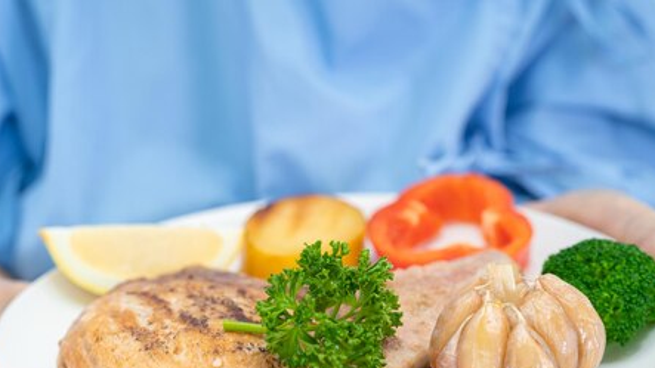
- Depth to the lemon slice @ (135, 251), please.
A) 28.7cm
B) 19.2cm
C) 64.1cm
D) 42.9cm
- C) 64.1cm
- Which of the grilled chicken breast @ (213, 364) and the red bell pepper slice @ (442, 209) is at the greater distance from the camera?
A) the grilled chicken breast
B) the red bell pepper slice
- B) the red bell pepper slice
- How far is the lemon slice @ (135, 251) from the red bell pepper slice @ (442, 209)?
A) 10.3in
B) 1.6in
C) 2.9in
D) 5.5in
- D) 5.5in
